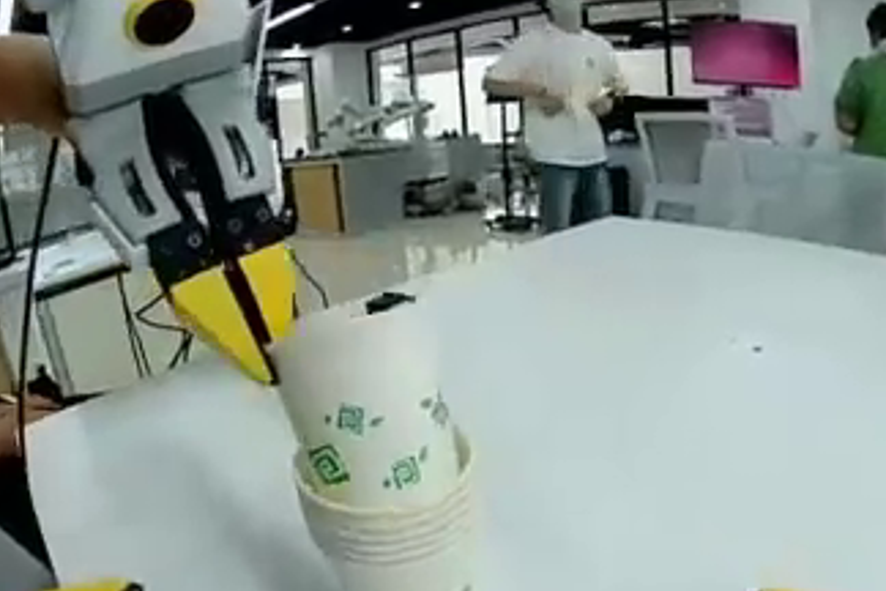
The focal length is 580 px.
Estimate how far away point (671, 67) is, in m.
4.669
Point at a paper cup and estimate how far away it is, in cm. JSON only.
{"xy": [362, 395], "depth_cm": 18.8}
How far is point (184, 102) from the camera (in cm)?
21.2
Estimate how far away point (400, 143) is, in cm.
506.5
